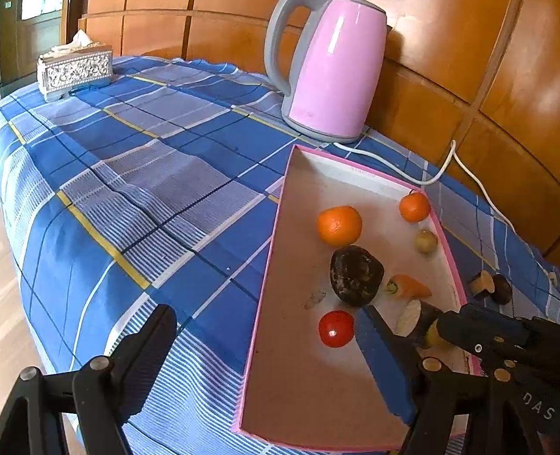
<question>What depth would a depth sensor at the camera report for the point at column 325, row 234 (mm)? Tell me briefly.</question>
<answer>Roughly 229 millimetres from the viewpoint.</answer>
<question>the depth at the point at column 188, row 197 (mm)? Tell me briefly.</question>
<answer>About 250 millimetres from the camera.</answer>
<question>Of the point at column 363, row 134 and the point at column 493, row 256, which is a longer way from the camera? Answer in a sentence.</question>
<answer>The point at column 363, row 134 is further.</answer>
<question>Looking at this photo, what's the depth of the point at column 468, row 95 (mm)? Answer in a sentence.</question>
<answer>The depth is 397 millimetres.</answer>
